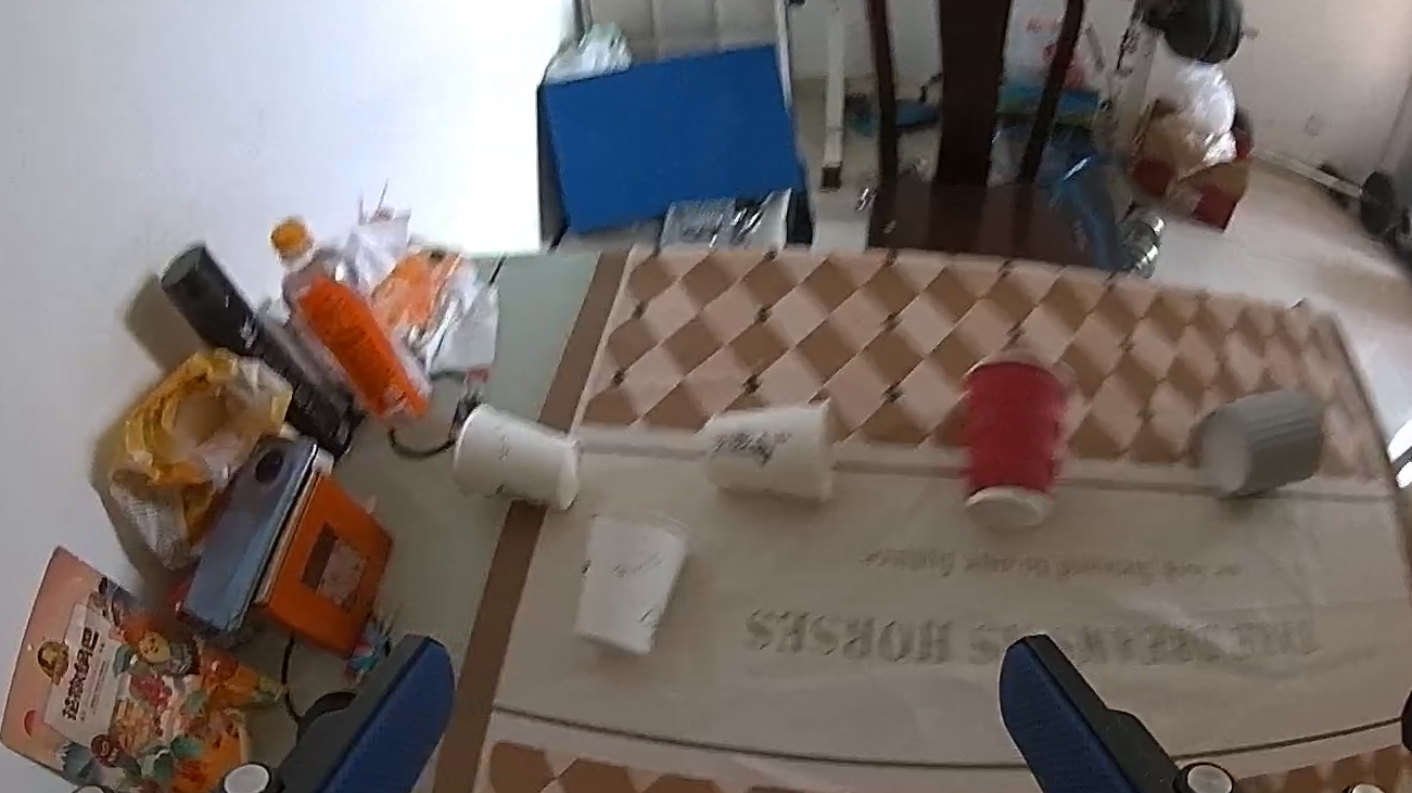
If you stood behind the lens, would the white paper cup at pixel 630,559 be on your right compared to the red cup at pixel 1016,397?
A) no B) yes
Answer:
A
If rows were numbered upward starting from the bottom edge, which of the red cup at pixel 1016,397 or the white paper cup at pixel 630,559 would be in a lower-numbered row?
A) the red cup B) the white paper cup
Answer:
B
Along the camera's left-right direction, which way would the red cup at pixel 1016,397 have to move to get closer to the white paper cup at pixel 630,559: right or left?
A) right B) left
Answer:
B
